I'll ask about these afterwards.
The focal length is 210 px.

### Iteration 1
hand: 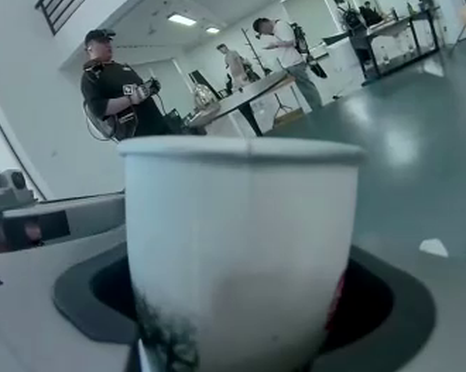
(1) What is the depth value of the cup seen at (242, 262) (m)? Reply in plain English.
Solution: The distance from the camera to the cup seen at (242, 262) is 0.07 meters.
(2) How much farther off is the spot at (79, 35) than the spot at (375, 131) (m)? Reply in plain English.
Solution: The distance from the camera to the spot at (79, 35) exceeds that to the spot at (375, 131) by 0.67 meters.

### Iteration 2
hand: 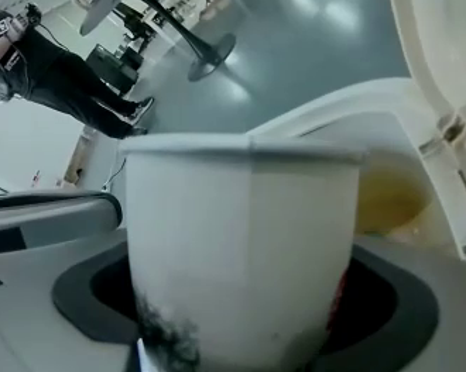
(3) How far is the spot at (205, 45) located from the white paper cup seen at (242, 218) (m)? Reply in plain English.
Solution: The 3D distance between the spot at (205, 45) and the white paper cup seen at (242, 218) comes to 1.41 meters.

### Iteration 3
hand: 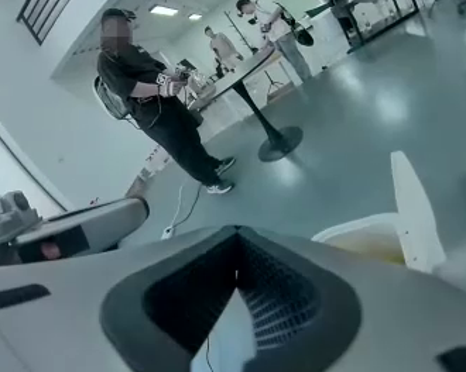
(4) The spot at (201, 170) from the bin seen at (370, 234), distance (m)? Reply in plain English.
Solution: Straight-line distance, the spot at (201, 170) to the bin seen at (370, 234): 1.44 meters.
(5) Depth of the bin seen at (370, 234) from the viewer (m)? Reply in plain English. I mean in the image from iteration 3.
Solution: In camera coordinates, the bin seen at (370, 234) has a depth of 0.50 meters.
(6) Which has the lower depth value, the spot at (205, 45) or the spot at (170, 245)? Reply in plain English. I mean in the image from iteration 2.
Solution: Depth-wise, of the spot at (205, 45) and the spot at (170, 245), the nearer is the spot at (170, 245).
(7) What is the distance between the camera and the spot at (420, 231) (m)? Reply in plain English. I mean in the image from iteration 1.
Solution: The image puts the spot at (420, 231) at a depth of 0.75 meters.
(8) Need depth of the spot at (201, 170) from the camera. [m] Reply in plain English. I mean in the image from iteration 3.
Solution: The estimated depth of the spot at (201, 170) from the camera is 1.78 meters.
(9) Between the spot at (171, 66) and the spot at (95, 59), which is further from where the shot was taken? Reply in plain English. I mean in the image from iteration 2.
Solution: For the spot at (95, 59) versus the spot at (171, 66), the deeper object is the spot at (95, 59).
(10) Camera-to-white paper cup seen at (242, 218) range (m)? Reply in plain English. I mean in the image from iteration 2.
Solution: The white paper cup seen at (242, 218) has a depth from the camera of 0.07 meters.
